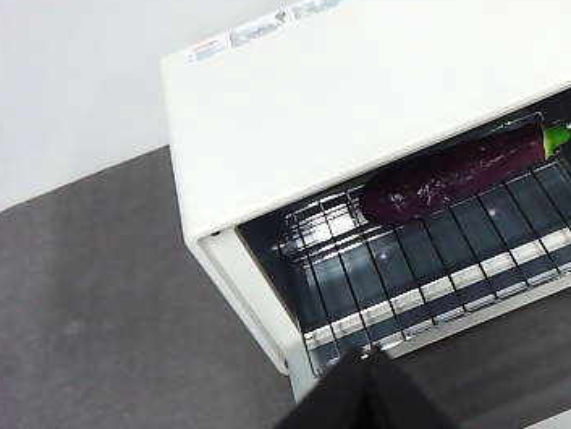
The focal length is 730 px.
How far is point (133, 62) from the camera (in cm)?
78.2
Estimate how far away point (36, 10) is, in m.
0.719
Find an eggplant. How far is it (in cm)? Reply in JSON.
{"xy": [456, 177], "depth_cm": 53.8}
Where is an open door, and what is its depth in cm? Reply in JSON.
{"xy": [563, 369], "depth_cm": 54.3}
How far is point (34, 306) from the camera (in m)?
0.742
